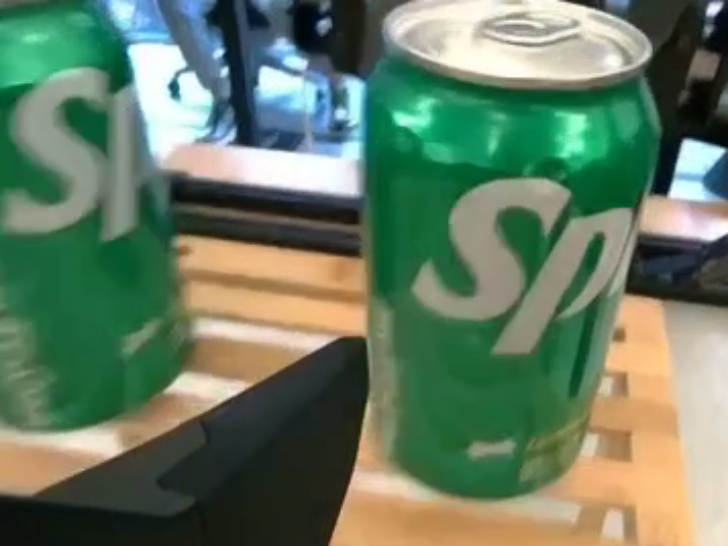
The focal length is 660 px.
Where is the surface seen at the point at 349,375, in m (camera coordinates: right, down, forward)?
(-0.002, 0.015, 0.099)

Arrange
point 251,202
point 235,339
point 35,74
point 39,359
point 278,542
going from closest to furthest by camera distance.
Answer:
1. point 278,542
2. point 35,74
3. point 39,359
4. point 235,339
5. point 251,202

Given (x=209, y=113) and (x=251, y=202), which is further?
(x=209, y=113)

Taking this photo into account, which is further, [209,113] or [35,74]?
[209,113]

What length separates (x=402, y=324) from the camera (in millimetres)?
148

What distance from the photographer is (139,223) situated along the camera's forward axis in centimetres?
18.4

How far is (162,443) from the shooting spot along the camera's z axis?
7.5cm

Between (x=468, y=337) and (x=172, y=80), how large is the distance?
10.117 feet

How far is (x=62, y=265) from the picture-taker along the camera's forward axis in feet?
0.568

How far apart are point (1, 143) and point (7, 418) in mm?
84

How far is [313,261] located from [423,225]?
0.493 ft

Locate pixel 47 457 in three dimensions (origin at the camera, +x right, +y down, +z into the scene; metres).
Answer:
(-0.087, 0.051, 0.203)

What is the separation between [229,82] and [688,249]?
6.419 ft

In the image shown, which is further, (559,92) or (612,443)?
(612,443)

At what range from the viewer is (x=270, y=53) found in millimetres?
2275

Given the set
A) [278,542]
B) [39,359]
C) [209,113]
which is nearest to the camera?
[278,542]

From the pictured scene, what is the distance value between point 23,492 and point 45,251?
0.071m

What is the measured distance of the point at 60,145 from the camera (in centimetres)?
15.8

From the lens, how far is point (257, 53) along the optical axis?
2.238 meters

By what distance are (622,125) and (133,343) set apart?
14.5 centimetres

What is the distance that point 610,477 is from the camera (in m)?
0.182

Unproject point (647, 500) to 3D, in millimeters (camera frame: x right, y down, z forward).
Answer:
(79, 64, 175)

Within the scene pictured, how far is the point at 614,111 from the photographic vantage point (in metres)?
0.116
